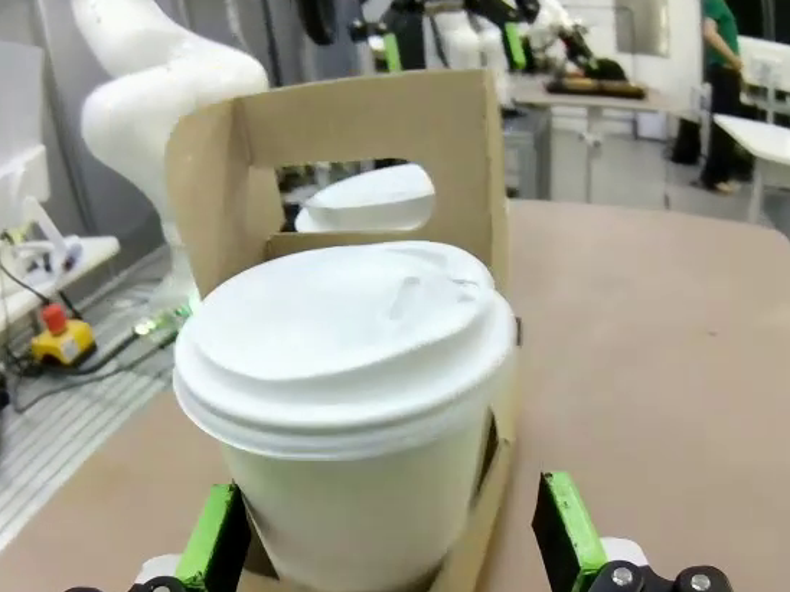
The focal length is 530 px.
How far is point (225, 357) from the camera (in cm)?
11.4
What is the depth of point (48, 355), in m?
0.746
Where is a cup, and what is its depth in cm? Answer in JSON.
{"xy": [342, 368], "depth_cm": 10.3}
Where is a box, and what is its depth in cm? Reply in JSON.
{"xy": [436, 121], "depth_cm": 15.2}
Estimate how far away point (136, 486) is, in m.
0.326
